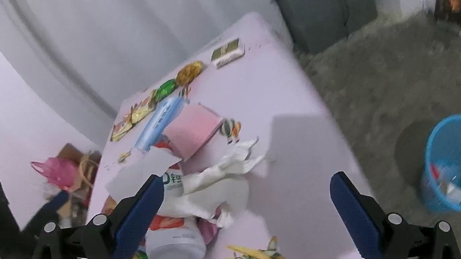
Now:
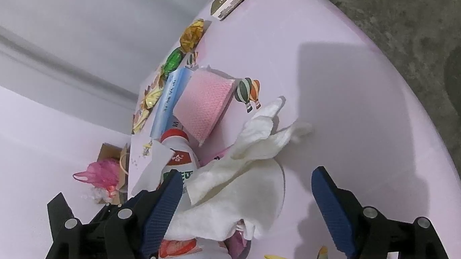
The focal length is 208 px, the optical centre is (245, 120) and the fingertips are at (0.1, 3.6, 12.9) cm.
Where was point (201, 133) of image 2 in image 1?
[188, 152]
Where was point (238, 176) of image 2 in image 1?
[218, 181]
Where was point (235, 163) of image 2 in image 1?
[218, 172]
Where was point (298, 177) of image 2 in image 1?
[260, 189]
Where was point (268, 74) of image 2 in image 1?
[249, 120]
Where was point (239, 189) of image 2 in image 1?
[217, 190]
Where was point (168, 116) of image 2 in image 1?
[158, 133]
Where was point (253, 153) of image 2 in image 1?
[231, 169]
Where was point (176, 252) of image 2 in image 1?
[169, 226]
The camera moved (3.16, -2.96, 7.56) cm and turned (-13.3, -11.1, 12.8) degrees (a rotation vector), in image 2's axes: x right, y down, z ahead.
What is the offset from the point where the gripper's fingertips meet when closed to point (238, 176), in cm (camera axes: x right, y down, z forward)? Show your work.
In image 1: (218, 181)
Lens distortion: small
Corrected for the turn = (218, 181) rotated by (13.3, 11.1, -12.8) degrees = (267, 131)
Disparity in y = 131 - 176 = -45 px
Pixels from centre = 131 - 120 = 11 px
Depth = (focal length * move down - pixels from centre * move ahead) / disparity = (208 * (-2.96) - 11 * 7.56) / (-45) = (-615.68 - 83.16) / (-45) = -698.84 / (-45) = 15.5 cm
Right of the camera = (x - centre x) * depth / focal length = (238 - 245) * 15.5 / 208 = -0.5 cm
Down from the camera = (y - centre y) * depth / focal length = (176 - 120) * 15.5 / 208 = 4.2 cm
Offset = (right, down, depth) - fingertips = (-0.5, 4.2, 15.5) - (0.1, 3.6, 12.9) = (-0.6, 0.6, 2.6) cm
Is that point where the fingertips would close? no
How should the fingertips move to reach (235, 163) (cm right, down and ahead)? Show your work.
In image 1: (218, 172)
Lens distortion: small
Corrected for the turn = (218, 172) rotated by (13.3, 11.1, -12.8) degrees = (265, 123)
Disparity in y = 123 - 163 = -40 px
Pixels from centre = 123 - 120 = 3 px
Depth = (focal length * move down - pixels from centre * move ahead) / disparity = (208 * (-2.96) - 3 * 7.56) / (-40) = (-615.68 - 22.68) / (-40) = -638.36 / (-40) = 16.0 cm
Right of the camera = (x - centre x) * depth / focal length = (235 - 245) * 16.0 / 208 = -0.8 cm
Down from the camera = (y - centre y) * depth / focal length = (163 - 120) * 16.0 / 208 = 3.3 cm
Offset = (right, down, depth) - fingertips = (-0.8, 3.3, 16.0) - (0.1, 3.6, 12.9) = (-0.9, -0.3, 3.1) cm
Is that point where the fingertips would close? no
